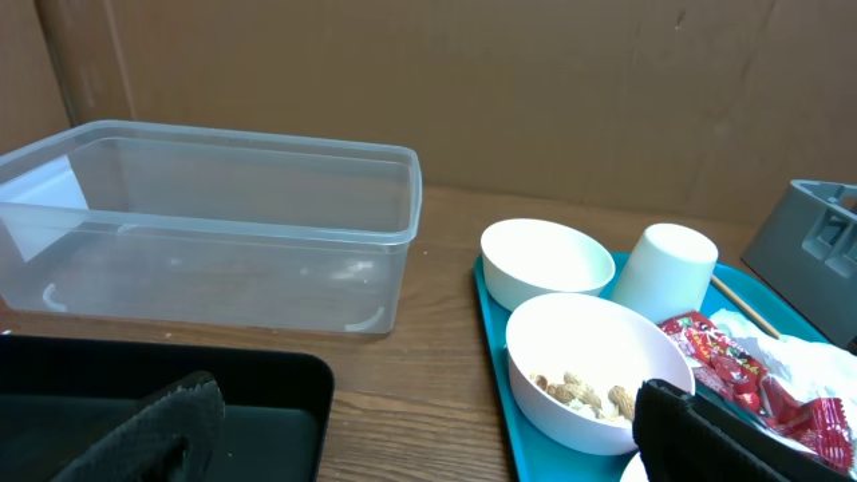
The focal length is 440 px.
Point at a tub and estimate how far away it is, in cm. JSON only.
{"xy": [201, 221], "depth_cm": 28.1}
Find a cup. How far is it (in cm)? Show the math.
Position in the image: (666, 268)
Endpoints: (631, 254), (705, 291)
Span in the image = √((705 − 631)² + (291 − 254)²) = 83 px
True span ≈ 6.5 cm
Distance = focal length × true span ÷ span in the image = 440 × 6.5 ÷ 83 = 34.5 cm
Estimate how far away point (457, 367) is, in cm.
32.8
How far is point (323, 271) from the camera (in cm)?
30.5
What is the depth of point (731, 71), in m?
0.524
